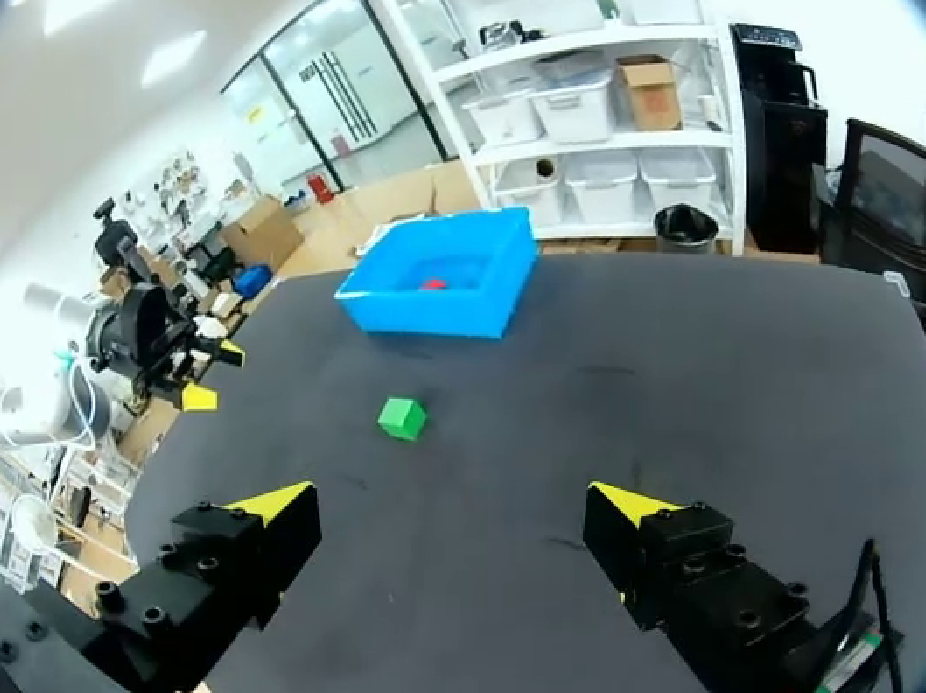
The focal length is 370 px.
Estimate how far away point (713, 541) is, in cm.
6.5
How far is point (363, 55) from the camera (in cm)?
253.3
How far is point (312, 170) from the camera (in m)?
3.731
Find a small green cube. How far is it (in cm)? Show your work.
Pixel: (398, 417)
Edge pixels: (382, 407), (422, 427)
Size in the image = √((422 − 382)² + (427 − 407)²) = 45 px
Physical size ≈ 4.4 cm
Distance = focal length × physical size ÷ size in the image = 370 × 4.4 ÷ 45 = 36.2 cm
